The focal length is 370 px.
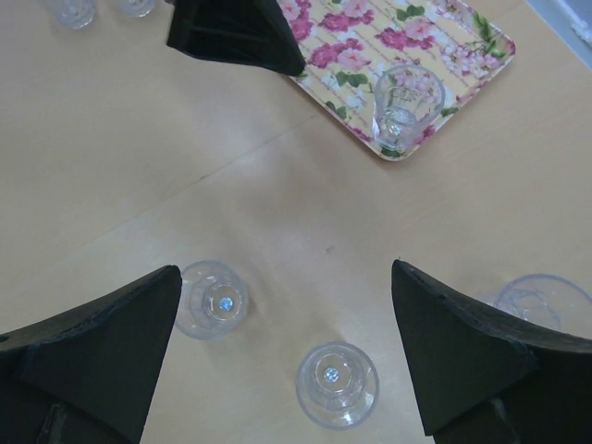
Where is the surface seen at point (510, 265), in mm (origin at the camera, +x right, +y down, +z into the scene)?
(213, 40, 364)

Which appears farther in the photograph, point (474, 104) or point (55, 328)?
point (474, 104)

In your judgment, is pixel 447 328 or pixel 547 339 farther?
pixel 447 328

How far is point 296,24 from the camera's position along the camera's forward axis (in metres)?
0.441

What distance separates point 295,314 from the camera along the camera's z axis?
0.360 metres

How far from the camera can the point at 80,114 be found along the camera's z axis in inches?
16.81

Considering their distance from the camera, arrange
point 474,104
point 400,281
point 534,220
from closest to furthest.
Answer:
point 400,281, point 534,220, point 474,104

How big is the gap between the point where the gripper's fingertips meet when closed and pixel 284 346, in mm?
227

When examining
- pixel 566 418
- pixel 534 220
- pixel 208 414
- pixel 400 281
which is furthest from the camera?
pixel 534 220

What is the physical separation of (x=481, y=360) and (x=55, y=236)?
43.5 centimetres

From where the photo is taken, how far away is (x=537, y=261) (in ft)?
1.192

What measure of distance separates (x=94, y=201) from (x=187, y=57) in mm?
202

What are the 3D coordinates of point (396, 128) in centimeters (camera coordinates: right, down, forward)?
(10.8, -10.6, 40.2)

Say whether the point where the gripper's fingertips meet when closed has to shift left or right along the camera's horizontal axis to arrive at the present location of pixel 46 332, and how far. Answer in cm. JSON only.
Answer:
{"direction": "left", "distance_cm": 5.1}

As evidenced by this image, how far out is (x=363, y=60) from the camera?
16.69 inches

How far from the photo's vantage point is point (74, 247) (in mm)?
387

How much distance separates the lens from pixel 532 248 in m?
0.367

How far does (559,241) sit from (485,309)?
349 mm

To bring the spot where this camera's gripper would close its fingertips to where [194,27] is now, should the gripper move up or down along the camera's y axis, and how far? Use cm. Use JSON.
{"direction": "up", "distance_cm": 12.7}

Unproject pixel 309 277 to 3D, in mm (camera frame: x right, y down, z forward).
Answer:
(12, 53, 369)

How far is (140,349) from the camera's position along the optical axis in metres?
0.111

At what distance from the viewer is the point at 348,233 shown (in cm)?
37.8

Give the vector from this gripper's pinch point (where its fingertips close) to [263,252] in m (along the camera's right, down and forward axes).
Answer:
(-0.031, 0.009, 0.228)

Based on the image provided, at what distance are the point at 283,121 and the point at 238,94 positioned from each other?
0.065 meters

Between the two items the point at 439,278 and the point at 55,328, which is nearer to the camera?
the point at 55,328

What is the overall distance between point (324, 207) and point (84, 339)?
31.6 centimetres

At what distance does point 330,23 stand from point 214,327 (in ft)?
1.227
